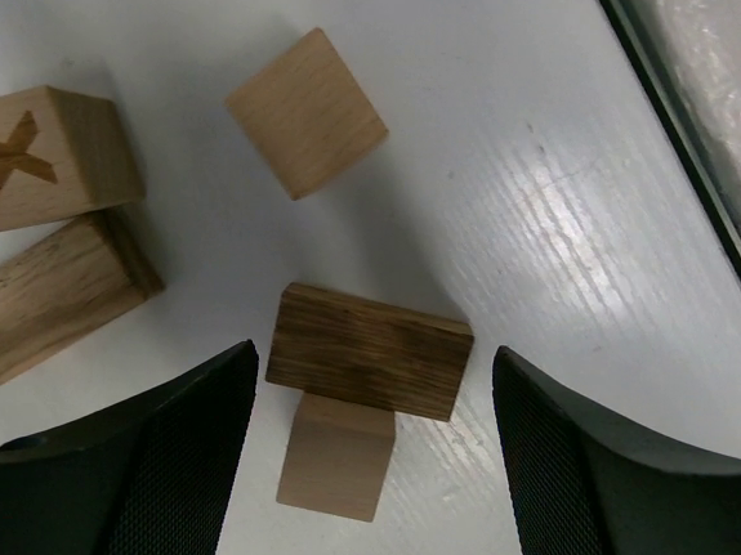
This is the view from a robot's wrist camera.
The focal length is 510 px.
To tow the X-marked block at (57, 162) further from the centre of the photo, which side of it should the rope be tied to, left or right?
Left
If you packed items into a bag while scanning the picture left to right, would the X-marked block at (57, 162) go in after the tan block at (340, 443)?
No
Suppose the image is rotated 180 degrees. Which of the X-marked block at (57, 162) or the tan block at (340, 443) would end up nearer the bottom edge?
The X-marked block
